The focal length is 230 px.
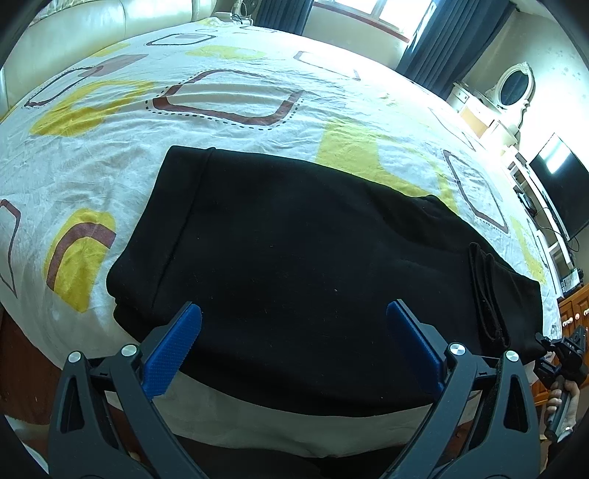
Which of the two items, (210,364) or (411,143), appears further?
(411,143)

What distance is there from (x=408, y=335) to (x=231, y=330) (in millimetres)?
90

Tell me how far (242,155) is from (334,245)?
0.105 m

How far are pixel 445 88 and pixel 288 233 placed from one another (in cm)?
347.0

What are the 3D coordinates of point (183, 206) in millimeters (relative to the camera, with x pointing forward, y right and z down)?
(149, -80, -22)

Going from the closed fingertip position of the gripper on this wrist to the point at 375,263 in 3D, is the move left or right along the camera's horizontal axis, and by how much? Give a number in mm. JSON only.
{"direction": "right", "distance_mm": 63}

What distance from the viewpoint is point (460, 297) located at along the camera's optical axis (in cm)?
18.5

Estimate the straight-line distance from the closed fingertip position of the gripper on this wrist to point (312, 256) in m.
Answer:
0.034

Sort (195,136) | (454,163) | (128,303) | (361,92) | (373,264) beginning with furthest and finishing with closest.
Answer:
(361,92), (454,163), (195,136), (373,264), (128,303)

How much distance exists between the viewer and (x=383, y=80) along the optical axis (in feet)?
2.348

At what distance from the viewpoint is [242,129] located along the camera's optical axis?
0.250 metres

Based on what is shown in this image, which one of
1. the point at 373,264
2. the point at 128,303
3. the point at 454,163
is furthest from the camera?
the point at 454,163

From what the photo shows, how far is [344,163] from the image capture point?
0.854ft

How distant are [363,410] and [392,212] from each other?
0.582 feet

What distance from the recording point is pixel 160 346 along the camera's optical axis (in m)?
0.067

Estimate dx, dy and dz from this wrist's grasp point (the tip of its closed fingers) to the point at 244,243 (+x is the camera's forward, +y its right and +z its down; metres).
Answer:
(0.017, -0.032, -0.031)

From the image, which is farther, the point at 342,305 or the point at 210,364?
the point at 342,305

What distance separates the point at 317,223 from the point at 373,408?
141mm

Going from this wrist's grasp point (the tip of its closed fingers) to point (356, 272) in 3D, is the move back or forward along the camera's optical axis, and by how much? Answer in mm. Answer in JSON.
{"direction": "forward", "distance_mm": 26}

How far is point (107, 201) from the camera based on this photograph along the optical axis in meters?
0.148

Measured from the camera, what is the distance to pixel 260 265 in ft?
0.464

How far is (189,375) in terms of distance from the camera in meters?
0.104

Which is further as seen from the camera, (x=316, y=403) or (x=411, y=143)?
(x=411, y=143)

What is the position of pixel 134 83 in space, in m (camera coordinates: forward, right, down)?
(0.275, -0.306, -0.296)

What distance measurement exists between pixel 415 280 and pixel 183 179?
20.7 cm

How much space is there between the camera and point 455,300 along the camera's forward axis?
17.9 centimetres

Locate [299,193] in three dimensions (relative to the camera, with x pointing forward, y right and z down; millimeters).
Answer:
(174, 4, -34)
